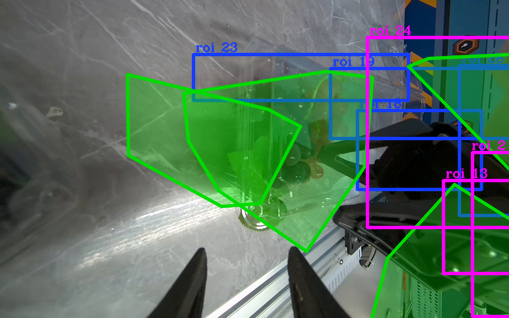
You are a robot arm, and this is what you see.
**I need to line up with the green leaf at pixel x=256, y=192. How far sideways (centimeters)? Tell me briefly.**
0.5cm to the right, roughly.

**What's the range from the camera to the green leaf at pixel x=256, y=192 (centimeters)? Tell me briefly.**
It's 13.3cm away.

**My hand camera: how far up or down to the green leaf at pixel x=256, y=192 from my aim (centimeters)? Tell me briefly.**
Approximately 0.5cm up.

